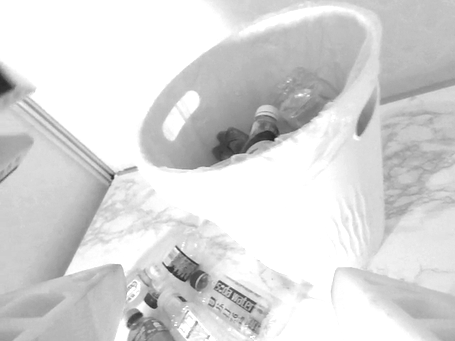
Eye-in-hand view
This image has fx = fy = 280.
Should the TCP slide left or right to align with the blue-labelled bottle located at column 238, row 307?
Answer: Right, I think.
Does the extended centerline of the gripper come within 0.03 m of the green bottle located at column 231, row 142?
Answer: no
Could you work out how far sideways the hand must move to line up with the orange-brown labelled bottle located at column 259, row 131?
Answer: I'd say 0.037 m right.
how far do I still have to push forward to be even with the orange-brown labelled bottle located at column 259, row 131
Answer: That'd be 0.273 m.
